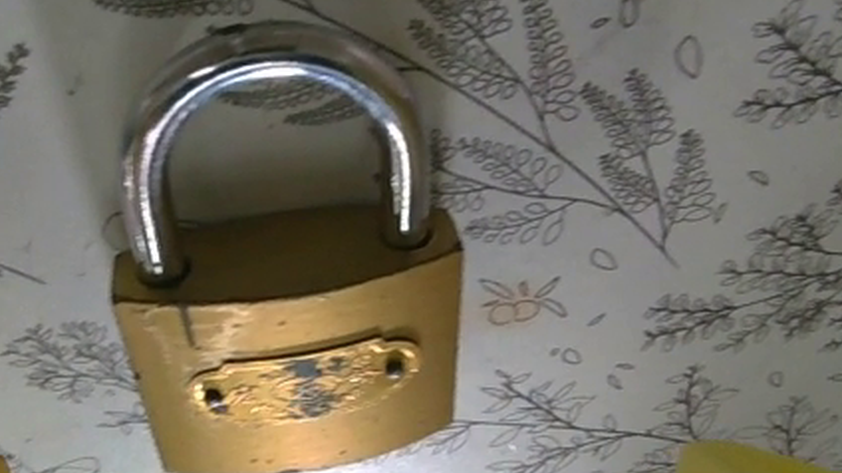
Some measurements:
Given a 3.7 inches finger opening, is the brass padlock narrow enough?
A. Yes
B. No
A
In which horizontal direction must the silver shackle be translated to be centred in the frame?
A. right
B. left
A
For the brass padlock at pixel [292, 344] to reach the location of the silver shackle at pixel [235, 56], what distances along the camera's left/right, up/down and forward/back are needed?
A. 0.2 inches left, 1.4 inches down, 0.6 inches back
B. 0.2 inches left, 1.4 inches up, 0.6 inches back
B
